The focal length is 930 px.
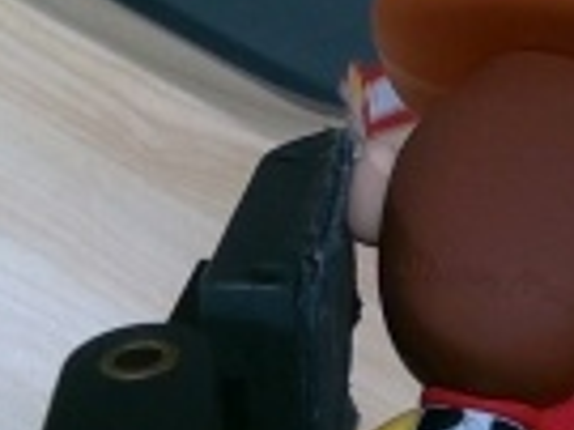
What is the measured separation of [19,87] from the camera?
1.099 ft

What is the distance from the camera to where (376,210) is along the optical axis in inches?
3.93

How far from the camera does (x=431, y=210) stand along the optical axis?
8.9 centimetres

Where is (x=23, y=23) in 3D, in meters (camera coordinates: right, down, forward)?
(-0.089, -0.067, 0.336)

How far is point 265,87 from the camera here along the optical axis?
326 millimetres

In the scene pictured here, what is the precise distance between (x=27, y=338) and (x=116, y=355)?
26.7 centimetres

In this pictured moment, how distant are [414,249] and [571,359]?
1.8 cm

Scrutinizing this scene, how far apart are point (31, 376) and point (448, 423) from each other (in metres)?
0.267

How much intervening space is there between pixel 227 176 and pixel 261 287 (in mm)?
251

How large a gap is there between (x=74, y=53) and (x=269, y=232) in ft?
0.870

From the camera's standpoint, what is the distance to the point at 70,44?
33.4 cm

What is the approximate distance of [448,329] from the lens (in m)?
0.084

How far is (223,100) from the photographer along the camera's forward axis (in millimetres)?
327

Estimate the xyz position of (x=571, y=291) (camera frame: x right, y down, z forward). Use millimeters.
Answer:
(26, 7, 83)

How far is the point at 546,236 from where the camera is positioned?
8.5 centimetres

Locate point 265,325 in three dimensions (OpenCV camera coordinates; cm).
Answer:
(-0.1, 0.9, 7.6)

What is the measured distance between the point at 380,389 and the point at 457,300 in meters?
0.238

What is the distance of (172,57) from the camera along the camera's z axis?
32.9cm
